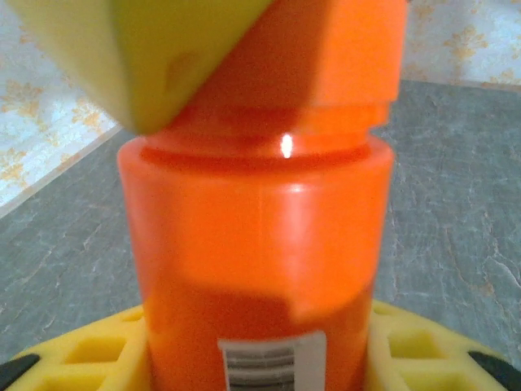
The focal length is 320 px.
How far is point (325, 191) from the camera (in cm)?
4.7
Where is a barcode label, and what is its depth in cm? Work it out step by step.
Location: (286, 364)
Edge pixels: (224, 361), (325, 361)
Apparent size = 325 - 224 = 101 px
True size: about 1.8 cm
Depth = focal length * true size / apparent size = 320 * 1.8 / 101 = 5.7 cm
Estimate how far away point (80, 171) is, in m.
0.471
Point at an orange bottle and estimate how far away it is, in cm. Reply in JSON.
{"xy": [256, 199], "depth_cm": 4.6}
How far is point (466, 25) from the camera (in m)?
0.486
